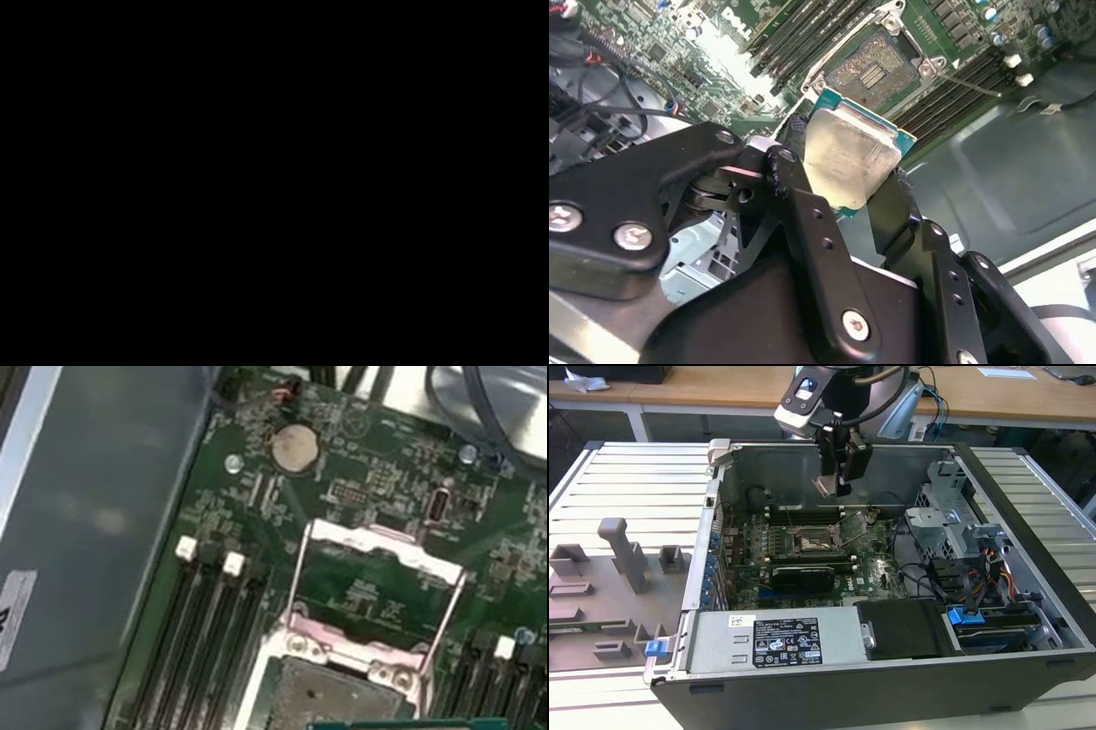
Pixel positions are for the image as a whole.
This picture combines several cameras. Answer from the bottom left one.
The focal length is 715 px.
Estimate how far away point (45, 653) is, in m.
0.227
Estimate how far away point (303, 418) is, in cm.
30.7
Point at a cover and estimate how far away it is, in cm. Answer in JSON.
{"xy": [391, 549], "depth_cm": 30.4}
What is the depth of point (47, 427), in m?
0.164
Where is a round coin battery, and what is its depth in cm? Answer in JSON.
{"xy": [292, 444], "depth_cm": 30.1}
